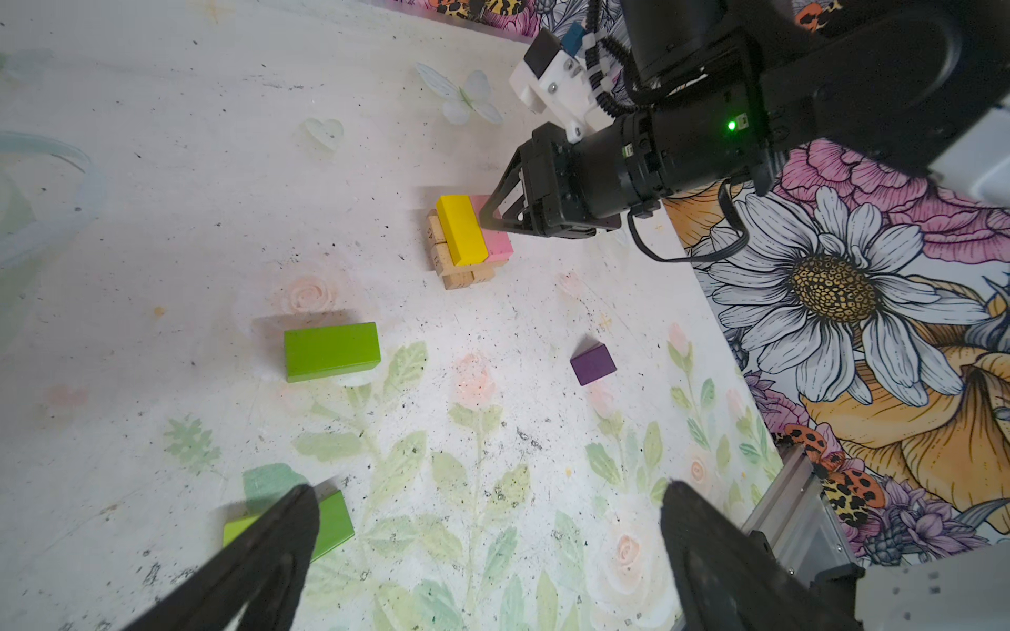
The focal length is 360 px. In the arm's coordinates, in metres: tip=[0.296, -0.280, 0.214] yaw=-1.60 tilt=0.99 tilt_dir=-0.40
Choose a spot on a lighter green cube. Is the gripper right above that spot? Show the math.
Lighter green cube: pixel (327, 351)
Where the gripper would land: (354, 490)
Error right in the picture ≈ -0.035 m
Error up in the picture ≈ 0.082 m
Picture right, in the arm's axes = (cos(yaw), sin(yaw)) = (cos(-1.60), sin(-1.60)) = (-0.029, -1.000)
Picture up, in the arm's axes = (-sin(yaw), cos(yaw)) = (1.000, -0.029)
Move = error right × picture right + error up × picture up = -0.035 × (-0.029, -1.000) + 0.082 × (1.000, -0.029) = (0.083, 0.033) m
Goal = tip + move = (0.296, -0.280) + (0.083, 0.033) = (0.379, -0.247) m
Length of the move = √(0.083² + 0.033²) = 0.089 m
Lined up (within 0.02 m)? 0.089 ≥ 0.02, so no
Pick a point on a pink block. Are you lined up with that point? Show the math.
Pink block: pixel (496, 240)
Where the gripper would land: (354, 490)
Error right in the picture ≈ 0.091 m
Error up in the picture ≈ 0.198 m
Picture right, in the arm's axes = (cos(yaw), sin(yaw)) = (cos(-1.60), sin(-1.60)) = (-0.029, -1.000)
Picture up, in the arm's axes = (-sin(yaw), cos(yaw)) = (1.000, -0.029)
Move = error right × picture right + error up × picture up = 0.091 × (-0.029, -1.000) + 0.198 × (1.000, -0.029) = (0.195, -0.097) m
Goal = tip + move = (0.296, -0.280) + (0.195, -0.097) = (0.491, -0.377) m
Length of the move = √(0.195² + (-0.097)²) = 0.218 m
Lined up (within 0.02 m)? 0.218 ≥ 0.02, so no
